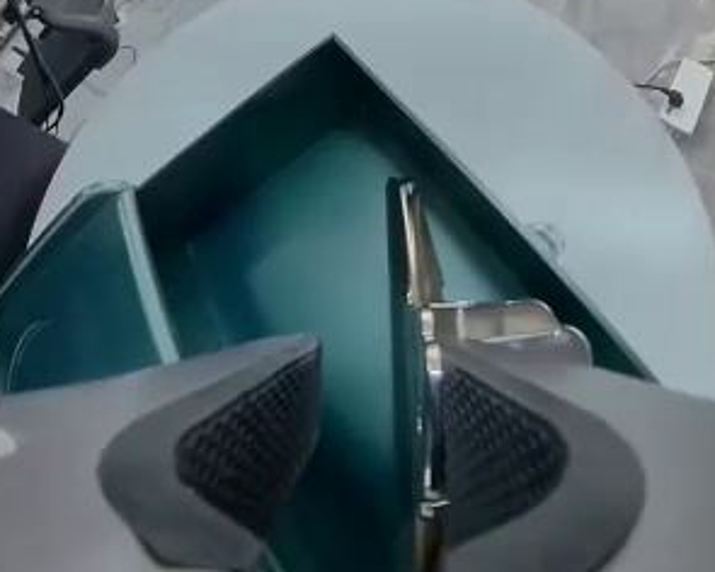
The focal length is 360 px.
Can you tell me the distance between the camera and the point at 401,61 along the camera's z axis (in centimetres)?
30.7

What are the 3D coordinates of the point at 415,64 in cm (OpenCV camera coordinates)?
(5.6, -20.9, 30.2)

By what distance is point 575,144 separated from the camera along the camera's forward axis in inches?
9.66

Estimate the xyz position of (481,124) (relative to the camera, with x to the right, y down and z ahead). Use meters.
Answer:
(0.105, -0.130, 0.274)

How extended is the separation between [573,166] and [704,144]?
2.452 feet

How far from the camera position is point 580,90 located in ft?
0.801

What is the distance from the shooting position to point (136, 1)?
163.7 centimetres

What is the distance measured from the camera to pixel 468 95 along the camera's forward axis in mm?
280

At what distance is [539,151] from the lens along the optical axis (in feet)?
0.837

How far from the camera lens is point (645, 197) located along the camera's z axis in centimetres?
22.3

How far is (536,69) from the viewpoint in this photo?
0.851ft

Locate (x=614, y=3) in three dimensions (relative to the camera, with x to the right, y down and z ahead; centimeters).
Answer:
(73.8, -73.0, 67.5)

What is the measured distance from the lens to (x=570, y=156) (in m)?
0.246
